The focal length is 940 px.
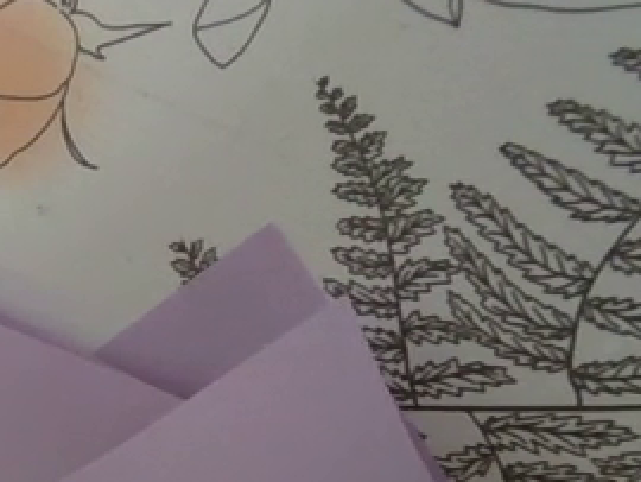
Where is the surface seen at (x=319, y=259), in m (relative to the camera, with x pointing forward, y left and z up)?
(0.085, 0.000, -0.002)

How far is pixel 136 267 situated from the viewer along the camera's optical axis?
0.290 feet

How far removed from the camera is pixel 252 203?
0.085 m

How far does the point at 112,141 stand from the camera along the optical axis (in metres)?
0.088

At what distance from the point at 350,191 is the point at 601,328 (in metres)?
0.023

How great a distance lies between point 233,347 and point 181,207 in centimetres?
1.4

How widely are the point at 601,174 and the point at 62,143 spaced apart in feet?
0.156

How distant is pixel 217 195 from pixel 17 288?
0.077 feet

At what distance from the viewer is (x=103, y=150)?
0.088m

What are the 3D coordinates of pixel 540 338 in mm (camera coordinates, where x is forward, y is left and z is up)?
(82, -18, -8)

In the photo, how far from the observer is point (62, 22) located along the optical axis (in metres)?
0.087

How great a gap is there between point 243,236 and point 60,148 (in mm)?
20

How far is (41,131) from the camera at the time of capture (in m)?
0.089

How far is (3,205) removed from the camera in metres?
0.091

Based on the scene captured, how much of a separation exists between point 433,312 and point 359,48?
0.076ft

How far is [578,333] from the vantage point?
8.1cm

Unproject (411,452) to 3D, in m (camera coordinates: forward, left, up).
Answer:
(0.079, -0.007, -0.018)

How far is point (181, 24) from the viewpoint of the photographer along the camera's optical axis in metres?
0.085
